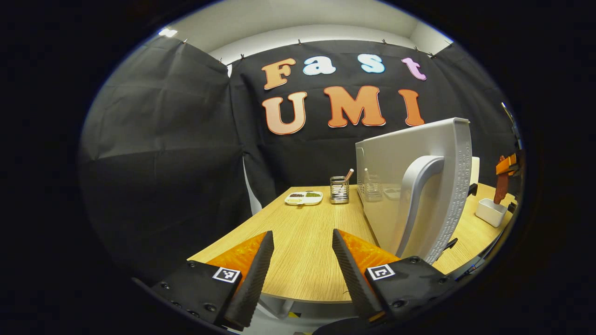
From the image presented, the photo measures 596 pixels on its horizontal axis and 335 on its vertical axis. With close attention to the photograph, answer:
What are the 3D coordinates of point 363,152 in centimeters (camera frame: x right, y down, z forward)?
(21.5, -6.3, 45.3)

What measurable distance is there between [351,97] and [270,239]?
38.52 inches

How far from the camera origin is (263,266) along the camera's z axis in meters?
0.09

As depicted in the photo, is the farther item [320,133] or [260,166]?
[260,166]

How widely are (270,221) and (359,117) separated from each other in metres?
0.81

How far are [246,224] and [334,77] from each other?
41.85 inches

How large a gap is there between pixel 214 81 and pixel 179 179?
85.1 cm

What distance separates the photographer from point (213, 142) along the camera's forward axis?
30.37 inches

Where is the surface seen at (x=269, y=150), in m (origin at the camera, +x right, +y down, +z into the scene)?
(-0.199, -0.146, 1.021)

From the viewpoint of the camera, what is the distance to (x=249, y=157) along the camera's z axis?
104.7 centimetres

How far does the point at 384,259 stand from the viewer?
76mm

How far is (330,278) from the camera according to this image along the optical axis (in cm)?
17.8

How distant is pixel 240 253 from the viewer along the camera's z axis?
3.72 inches

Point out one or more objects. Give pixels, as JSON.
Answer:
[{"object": "swung door", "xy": [419, 186]}, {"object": "white dish", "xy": [490, 211]}]

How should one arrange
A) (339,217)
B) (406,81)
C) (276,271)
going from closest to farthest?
(276,271)
(339,217)
(406,81)

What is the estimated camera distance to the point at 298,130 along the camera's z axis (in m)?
0.94

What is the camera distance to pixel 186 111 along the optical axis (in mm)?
588
